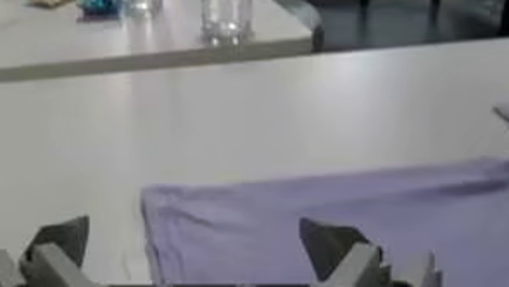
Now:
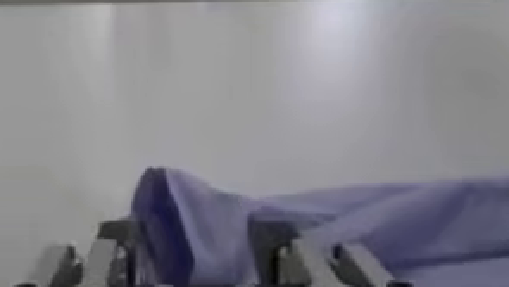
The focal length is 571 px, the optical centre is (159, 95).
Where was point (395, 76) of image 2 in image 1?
[408, 134]
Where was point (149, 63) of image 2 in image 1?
[169, 133]
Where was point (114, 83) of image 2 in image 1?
[138, 157]
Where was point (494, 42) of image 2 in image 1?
[503, 91]
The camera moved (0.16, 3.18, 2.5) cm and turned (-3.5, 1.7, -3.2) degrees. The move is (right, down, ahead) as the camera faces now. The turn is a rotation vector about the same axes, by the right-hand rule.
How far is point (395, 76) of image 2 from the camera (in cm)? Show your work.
In image 1: (408, 134)
Lens distortion: small
Without the rotation = (408, 134) rotated by (3.5, -1.7, 3.2) degrees = (386, 112)
Parallax in y = 112 − 76 = 36 px
Pixels from centre = 112 − 95 = 17 px
Depth = (focal length × move down − pixels from centre × move ahead) ÷ parallax = (571 × 3.18 − 17 × 2.5) ÷ 36 = (1815.78 − 42.5) ÷ 36 = 1773.28 ÷ 36 = 49.3 cm
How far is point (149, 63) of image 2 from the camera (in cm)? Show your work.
In image 1: (169, 133)
Lens distortion: small
Without the rotation = (169, 133) rotated by (3.5, -1.7, 3.2) degrees = (151, 98)
Parallax in y = 98 − 63 = 35 px
Pixels from centre = 98 − 95 = 3 px
Depth = (focal length × move down − pixels from centre × move ahead) ÷ parallax = (571 × 3.18 − 3 × 2.5) ÷ 35 = (1815.78 − 7.5) ÷ 35 = 1808.28 ÷ 35 = 51.7 cm
